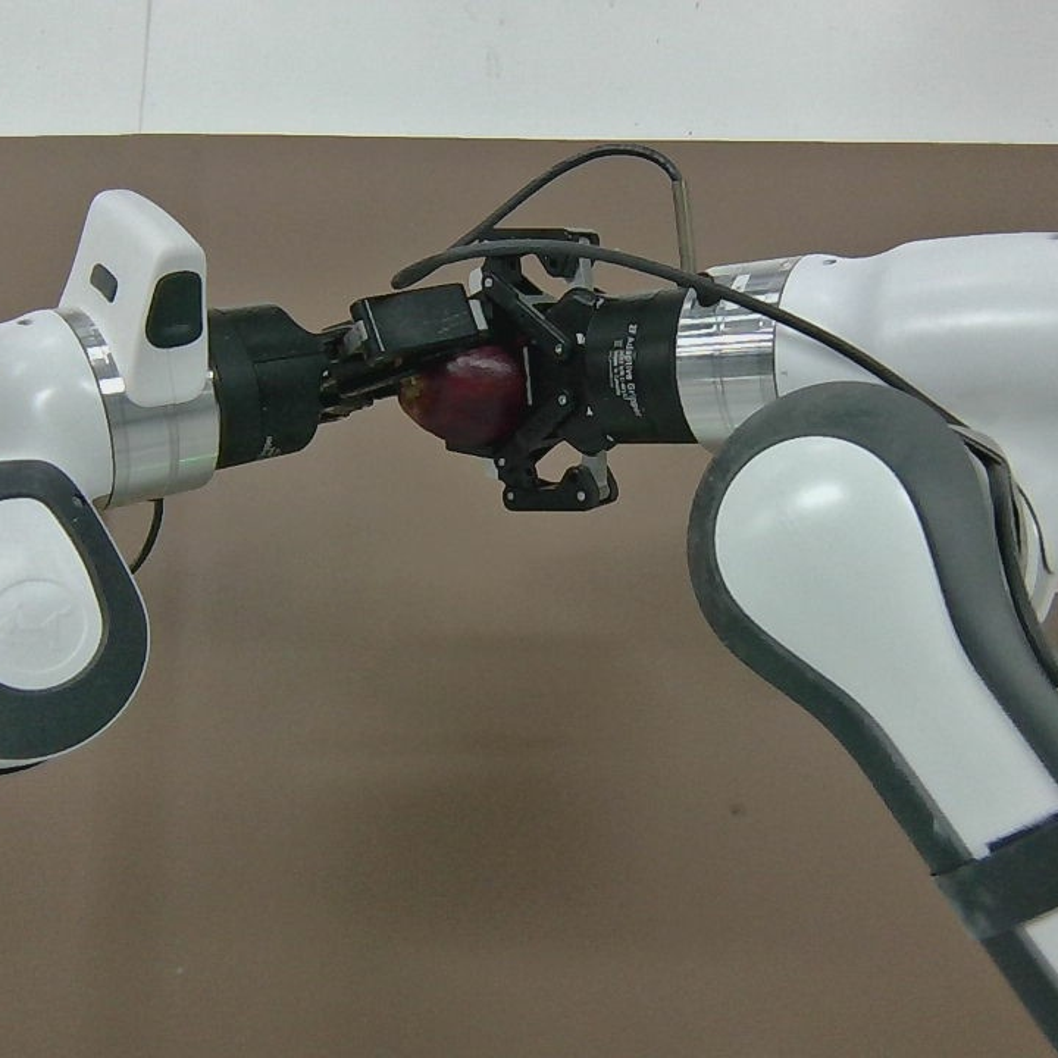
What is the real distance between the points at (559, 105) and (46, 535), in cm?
71.6
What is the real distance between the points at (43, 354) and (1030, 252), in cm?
38.4
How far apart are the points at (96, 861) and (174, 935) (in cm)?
8.8
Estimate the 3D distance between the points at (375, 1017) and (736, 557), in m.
0.667
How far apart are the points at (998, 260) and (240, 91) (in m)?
0.791
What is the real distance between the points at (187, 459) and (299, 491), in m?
0.448
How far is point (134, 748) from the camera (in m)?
0.847
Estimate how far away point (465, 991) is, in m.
0.826
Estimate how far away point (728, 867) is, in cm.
84.9
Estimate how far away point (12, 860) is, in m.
0.826
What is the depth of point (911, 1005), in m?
0.829
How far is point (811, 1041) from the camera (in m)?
0.824
